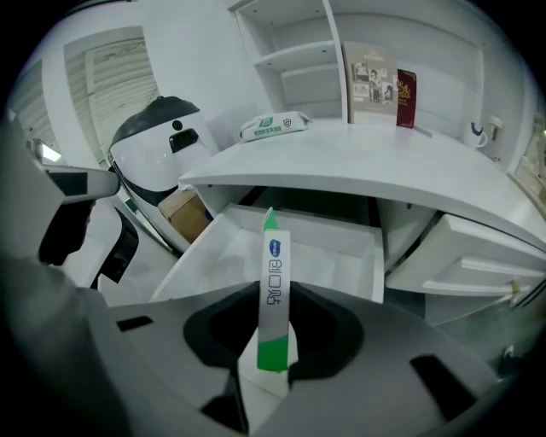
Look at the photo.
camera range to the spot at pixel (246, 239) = 33.7 centimetres
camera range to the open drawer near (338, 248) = 24.9 centimetres
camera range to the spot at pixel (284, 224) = 26.9 centimetres
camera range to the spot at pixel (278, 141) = 24.3 centimetres
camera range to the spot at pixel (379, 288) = 13.0 centimetres
